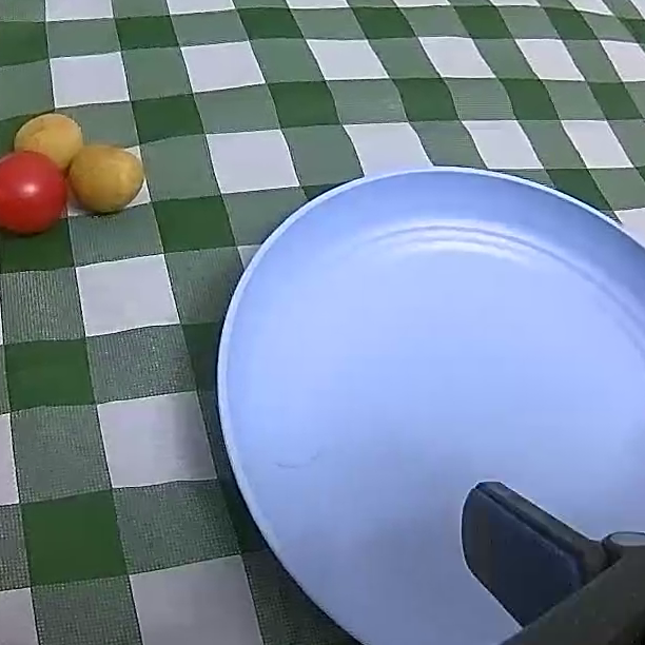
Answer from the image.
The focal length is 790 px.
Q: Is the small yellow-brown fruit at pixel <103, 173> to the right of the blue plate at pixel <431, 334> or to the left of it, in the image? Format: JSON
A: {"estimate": "left"}
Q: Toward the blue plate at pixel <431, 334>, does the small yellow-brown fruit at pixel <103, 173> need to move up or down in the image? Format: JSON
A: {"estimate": "down"}
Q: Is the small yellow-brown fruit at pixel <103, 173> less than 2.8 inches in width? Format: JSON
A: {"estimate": true}
